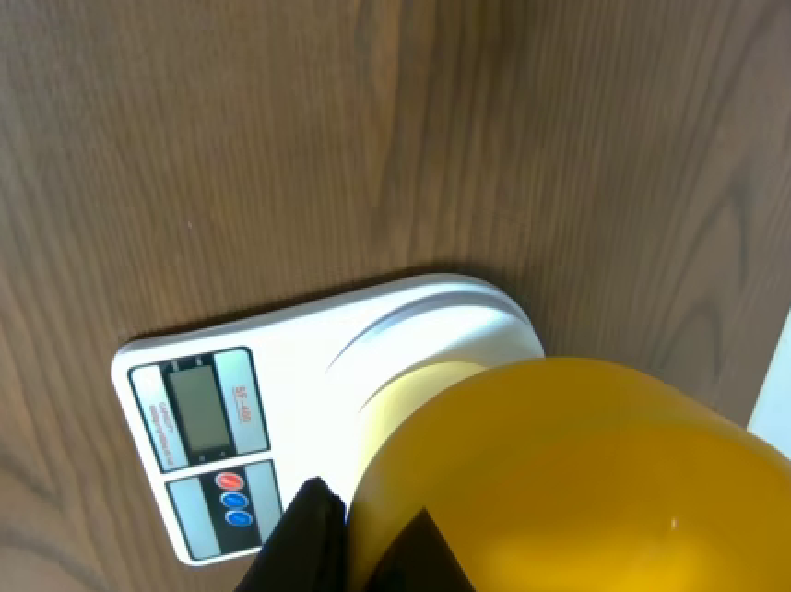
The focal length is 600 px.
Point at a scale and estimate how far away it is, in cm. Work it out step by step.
Pixel: (262, 412)
Edge pixels: (144, 464), (532, 329)
Span in pixels = √((532 − 144)² + (464 − 329)²) = 411 px
Real span ≈ 20.8 cm
Depth = focal length × real span ÷ span in pixels = 600 × 20.8 ÷ 411 = 30.4 cm
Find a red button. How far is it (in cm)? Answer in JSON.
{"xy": [229, 480], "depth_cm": 31.0}
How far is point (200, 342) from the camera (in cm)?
26.5
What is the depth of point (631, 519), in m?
0.099
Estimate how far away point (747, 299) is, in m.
0.440
